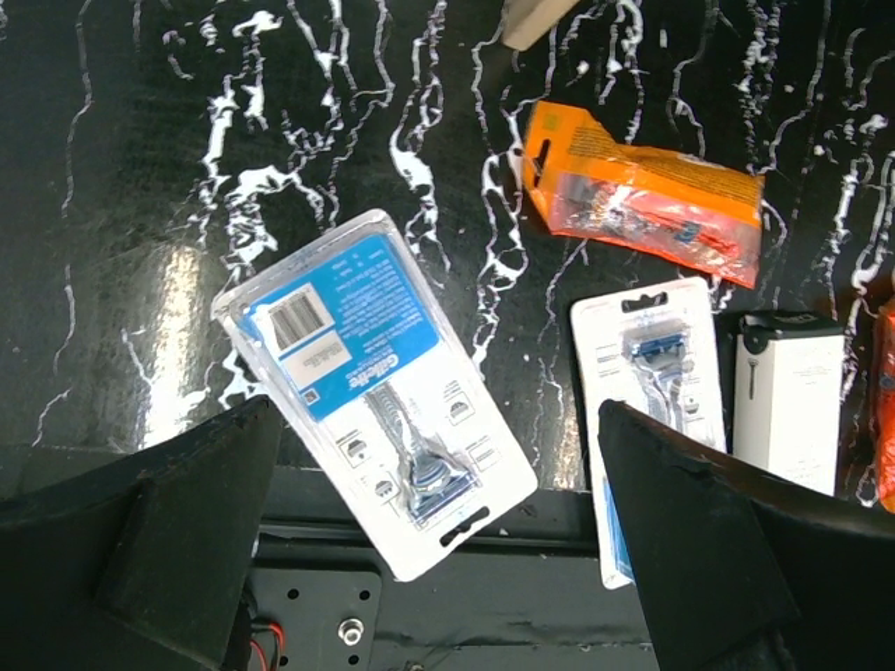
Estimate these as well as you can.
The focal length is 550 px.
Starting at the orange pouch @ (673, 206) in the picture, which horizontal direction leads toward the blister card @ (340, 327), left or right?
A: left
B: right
A
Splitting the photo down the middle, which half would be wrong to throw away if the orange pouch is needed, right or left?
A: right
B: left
A
